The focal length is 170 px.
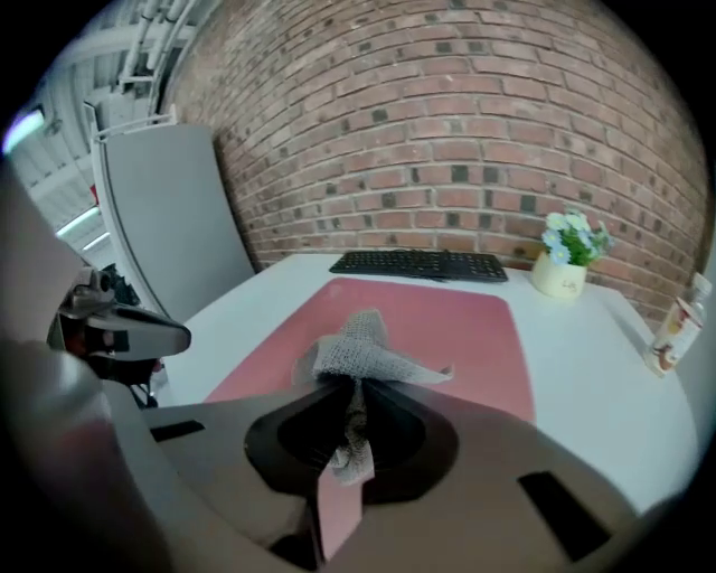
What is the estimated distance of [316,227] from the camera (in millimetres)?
598

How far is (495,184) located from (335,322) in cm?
48.3

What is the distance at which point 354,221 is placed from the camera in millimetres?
520

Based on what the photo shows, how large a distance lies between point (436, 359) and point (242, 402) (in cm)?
21.2

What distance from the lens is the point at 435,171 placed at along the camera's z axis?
0.347 metres

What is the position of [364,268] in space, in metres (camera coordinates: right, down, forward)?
(0.012, -0.059, 0.426)

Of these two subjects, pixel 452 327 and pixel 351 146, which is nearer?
pixel 452 327

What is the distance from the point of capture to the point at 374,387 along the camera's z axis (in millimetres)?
88

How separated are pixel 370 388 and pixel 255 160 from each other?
0.861m

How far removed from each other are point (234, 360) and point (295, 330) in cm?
12.3

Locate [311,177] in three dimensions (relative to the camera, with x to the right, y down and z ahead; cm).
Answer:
(-16.1, -38.2, 49.0)

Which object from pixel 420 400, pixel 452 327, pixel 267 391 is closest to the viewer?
pixel 420 400

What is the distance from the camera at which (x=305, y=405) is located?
0.064 meters

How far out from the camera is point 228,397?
17.9 cm

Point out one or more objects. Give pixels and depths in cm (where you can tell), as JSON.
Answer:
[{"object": "brick wall", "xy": [446, 111]}, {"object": "grey cloth", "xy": [361, 348], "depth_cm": 10.2}, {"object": "small flower pot", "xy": [570, 269]}]

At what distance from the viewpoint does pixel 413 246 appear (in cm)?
48.3

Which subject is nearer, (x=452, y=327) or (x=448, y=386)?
(x=448, y=386)

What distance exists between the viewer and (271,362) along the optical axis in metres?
0.233
